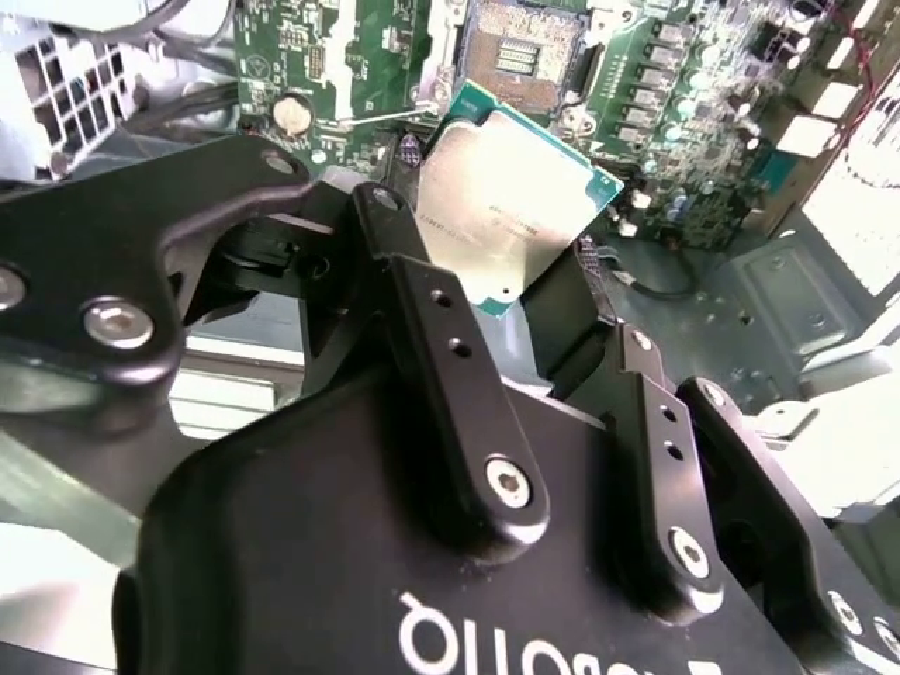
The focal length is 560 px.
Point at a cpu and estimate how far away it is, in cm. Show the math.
Location: (508, 200)
Edges: (424, 157), (562, 252)
Size in the image = √((562 − 424)² + (252 − 157)²) = 168 px
Actual size ≈ 4.6 cm
Distance = focal length × actual size ÷ size in the image = 560 × 4.6 ÷ 168 = 15.3 cm
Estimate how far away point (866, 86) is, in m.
0.26
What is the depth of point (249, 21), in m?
0.28
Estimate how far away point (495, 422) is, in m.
0.07
